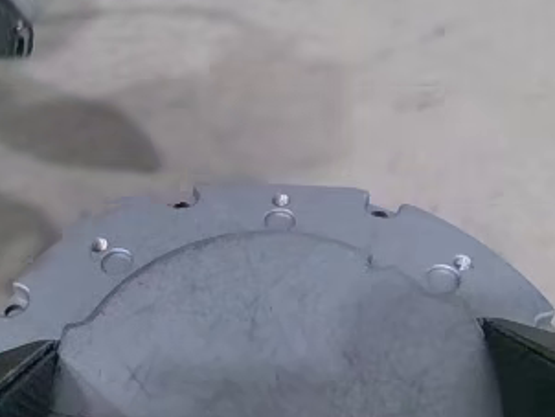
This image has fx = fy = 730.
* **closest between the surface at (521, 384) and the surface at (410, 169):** surface at (521, 384)
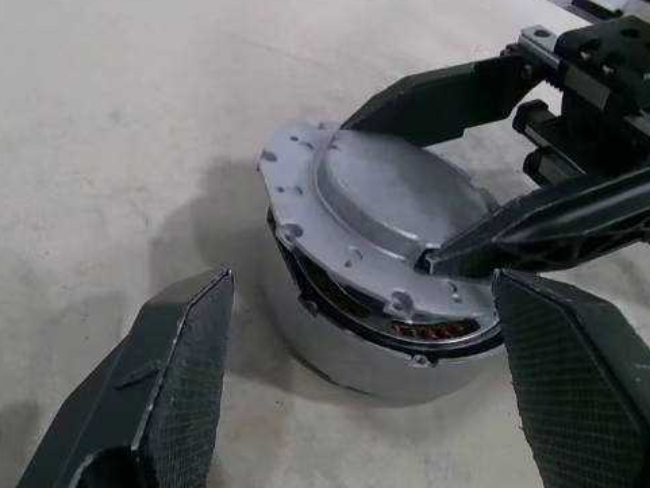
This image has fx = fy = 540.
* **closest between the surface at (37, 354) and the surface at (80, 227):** surface at (37, 354)
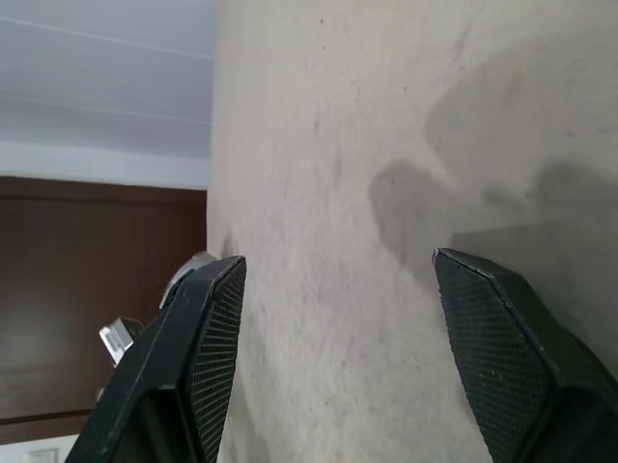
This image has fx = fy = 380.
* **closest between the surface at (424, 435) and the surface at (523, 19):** surface at (523, 19)
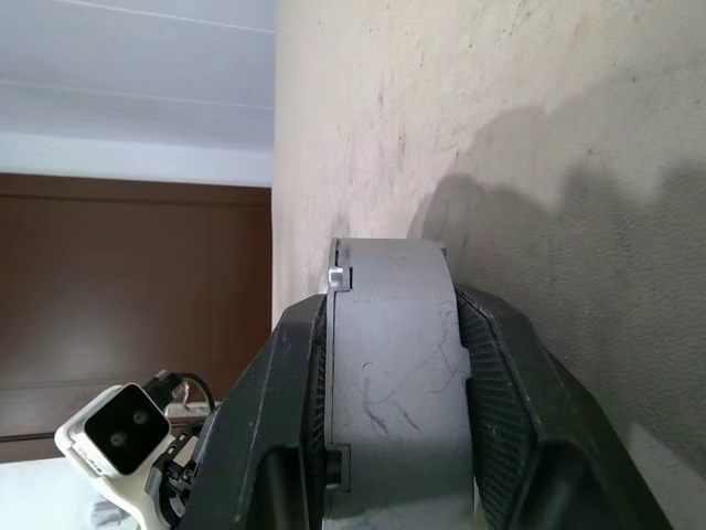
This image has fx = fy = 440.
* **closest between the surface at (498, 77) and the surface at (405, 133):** surface at (498, 77)
